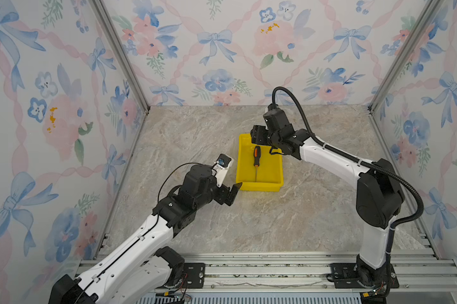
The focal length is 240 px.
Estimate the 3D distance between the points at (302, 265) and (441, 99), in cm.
74.9
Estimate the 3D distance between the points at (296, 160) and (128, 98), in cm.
81.8
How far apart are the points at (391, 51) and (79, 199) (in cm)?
131.0
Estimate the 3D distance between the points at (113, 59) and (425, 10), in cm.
120.9
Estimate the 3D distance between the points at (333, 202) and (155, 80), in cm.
95.1
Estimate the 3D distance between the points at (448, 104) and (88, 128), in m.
1.221
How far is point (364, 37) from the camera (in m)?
0.964
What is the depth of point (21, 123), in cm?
55.1
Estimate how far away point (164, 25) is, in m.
0.930
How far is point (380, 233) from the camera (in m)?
0.554
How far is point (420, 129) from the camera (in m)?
0.931
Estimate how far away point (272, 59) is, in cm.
105.4
